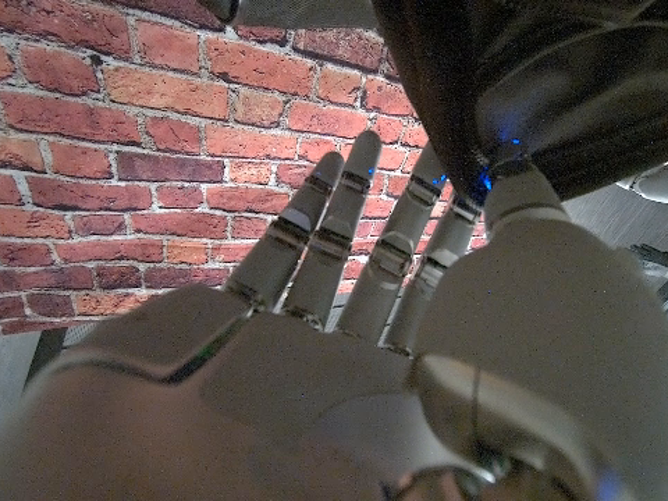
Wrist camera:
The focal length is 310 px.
1. Which one is closer up, point x=63, y=340 or point x=221, y=248?
Point x=221, y=248.
2. Which one is closer up, point x=95, y=287 or point x=137, y=116?
Point x=137, y=116.
3. Which one is closer up, point x=202, y=123 or point x=54, y=270?
Point x=202, y=123.
